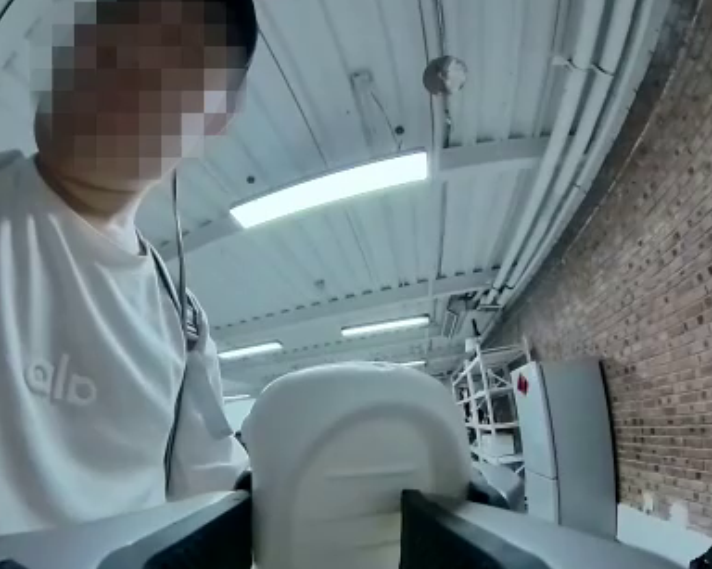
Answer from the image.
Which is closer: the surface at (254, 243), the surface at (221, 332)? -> The surface at (254, 243)
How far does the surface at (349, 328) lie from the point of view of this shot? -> Around 4.11 meters
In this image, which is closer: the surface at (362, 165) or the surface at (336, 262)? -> The surface at (362, 165)
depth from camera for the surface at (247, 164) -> Around 1.93 meters
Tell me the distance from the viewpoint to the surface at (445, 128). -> Around 1.89 meters
